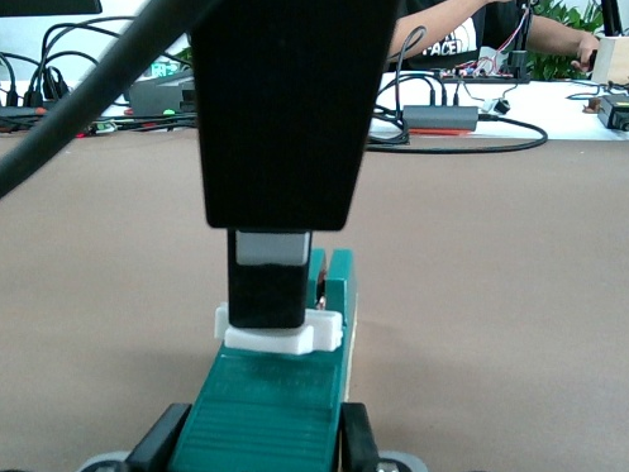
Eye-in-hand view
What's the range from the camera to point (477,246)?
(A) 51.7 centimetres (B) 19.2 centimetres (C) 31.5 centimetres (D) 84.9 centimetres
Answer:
C
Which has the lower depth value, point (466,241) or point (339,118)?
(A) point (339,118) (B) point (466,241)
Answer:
A
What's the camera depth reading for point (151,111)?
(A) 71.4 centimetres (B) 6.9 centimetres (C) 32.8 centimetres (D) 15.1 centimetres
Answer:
A
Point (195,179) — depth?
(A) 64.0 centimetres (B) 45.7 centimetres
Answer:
B
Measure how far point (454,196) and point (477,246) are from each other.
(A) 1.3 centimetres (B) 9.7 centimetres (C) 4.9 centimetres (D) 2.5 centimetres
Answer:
B
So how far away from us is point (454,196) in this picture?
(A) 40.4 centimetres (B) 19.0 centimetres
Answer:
A
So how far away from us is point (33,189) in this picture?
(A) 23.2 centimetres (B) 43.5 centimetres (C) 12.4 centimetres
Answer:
B
